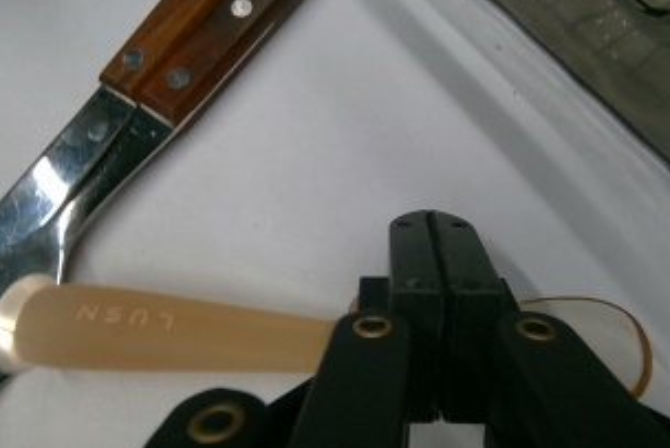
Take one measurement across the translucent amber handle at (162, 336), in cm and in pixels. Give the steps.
Actual span ≈ 1.5 cm
Opposite edges: (162, 368), (163, 295)
Apparent span = √((163 − 162)² + (368 − 295)²) = 73 px
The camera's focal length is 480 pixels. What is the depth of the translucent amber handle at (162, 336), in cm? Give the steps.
Distance from the camera = focal length × actual span / apparent span = 480 × 1.5 / 73 = 9.9 cm
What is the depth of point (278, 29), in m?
0.140
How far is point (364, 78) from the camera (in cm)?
13.2
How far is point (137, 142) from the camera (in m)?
0.121
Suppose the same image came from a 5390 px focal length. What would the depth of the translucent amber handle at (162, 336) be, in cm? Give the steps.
Distance from the camera = focal length × actual span / apparent span = 5390 × 1.5 / 73 = 110.8 cm
